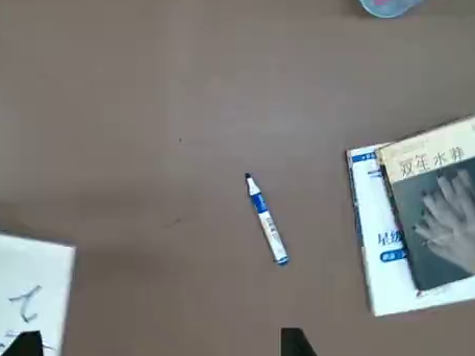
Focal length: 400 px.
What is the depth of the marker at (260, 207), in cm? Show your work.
True size ≈ 13.6 cm
Endpoints: (247, 174), (283, 264)
Size in the image = √((283 − 247)² + (264 − 174)²) = 97 px
Distance from the camera = focal length × true size ÷ size in the image = 400 × 13.6 ÷ 97 = 56.1 cm
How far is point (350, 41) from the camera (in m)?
0.551
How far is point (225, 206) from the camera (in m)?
0.568
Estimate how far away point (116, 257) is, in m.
0.574
